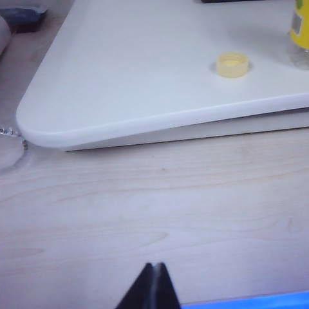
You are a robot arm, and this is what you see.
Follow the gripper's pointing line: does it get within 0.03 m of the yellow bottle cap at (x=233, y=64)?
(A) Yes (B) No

B

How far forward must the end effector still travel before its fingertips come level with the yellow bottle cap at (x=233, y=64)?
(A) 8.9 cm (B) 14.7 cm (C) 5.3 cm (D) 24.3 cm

D

